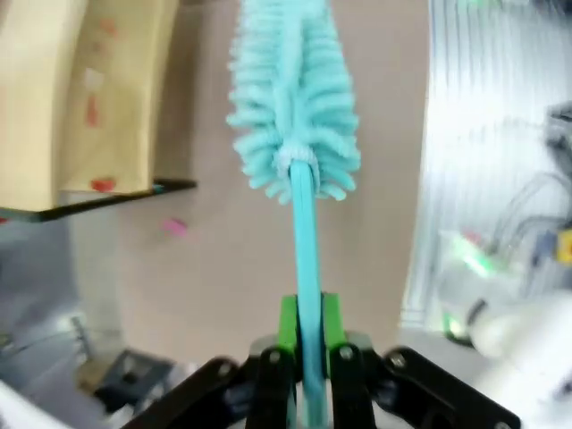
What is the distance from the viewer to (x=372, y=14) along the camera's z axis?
475 millimetres

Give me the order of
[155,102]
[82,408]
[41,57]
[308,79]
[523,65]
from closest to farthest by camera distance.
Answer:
[308,79] → [41,57] → [155,102] → [523,65] → [82,408]

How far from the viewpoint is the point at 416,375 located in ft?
0.291

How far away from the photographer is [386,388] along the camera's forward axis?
96 mm

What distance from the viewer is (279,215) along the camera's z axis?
0.561 metres

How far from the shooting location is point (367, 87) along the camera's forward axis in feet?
1.639

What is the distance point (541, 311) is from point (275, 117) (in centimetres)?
41.6

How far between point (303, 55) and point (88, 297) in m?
2.238

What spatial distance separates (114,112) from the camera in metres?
0.408

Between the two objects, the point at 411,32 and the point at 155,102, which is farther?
the point at 411,32

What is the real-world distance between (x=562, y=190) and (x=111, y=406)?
2.087m

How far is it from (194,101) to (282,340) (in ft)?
1.762

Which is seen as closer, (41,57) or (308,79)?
(308,79)

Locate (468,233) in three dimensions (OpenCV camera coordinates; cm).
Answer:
(39.0, 2.9, 63.7)

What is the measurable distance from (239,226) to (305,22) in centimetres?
45.7

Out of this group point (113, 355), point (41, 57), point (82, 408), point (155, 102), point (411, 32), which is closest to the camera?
point (41, 57)

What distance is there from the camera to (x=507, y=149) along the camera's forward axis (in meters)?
0.592

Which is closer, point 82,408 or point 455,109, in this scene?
point 455,109

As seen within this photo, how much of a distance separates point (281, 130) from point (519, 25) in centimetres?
80.7

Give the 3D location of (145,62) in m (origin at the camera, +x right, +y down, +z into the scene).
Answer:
(-0.204, -0.223, 0.389)

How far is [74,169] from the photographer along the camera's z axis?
0.434 m

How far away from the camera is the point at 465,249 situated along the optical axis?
25.00 inches

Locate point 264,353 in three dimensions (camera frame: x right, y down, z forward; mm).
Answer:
(-9, 46, 105)
